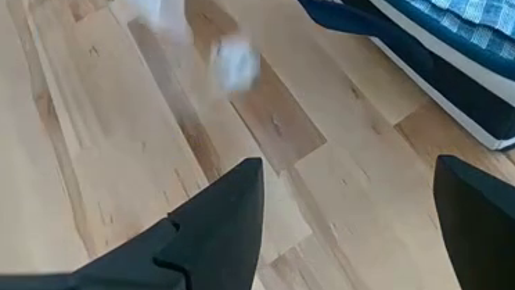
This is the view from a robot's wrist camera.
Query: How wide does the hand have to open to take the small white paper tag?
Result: about 0.041 metres
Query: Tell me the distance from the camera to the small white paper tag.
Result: about 0.388 metres
